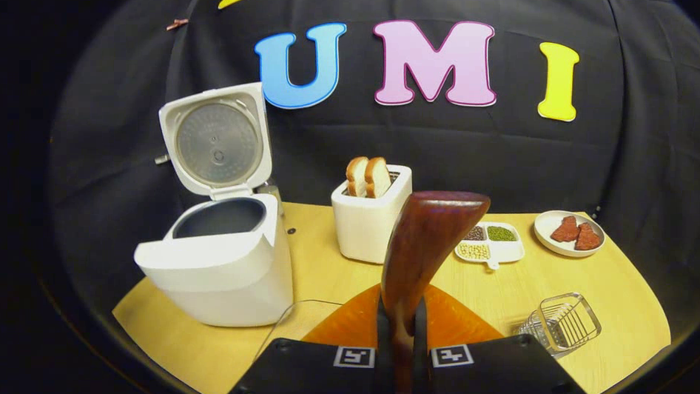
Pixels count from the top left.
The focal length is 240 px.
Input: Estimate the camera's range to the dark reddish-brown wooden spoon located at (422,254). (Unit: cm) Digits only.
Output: 8
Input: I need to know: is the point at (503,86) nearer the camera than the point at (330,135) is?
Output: yes
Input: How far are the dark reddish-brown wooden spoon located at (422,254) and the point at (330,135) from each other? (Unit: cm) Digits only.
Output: 67
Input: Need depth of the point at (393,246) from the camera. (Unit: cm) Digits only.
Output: 9
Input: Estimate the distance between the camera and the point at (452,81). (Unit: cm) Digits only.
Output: 53
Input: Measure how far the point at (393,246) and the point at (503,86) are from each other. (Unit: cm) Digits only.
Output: 67
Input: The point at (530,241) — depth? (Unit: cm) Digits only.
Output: 41
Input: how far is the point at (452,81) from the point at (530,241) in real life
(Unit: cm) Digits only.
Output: 52
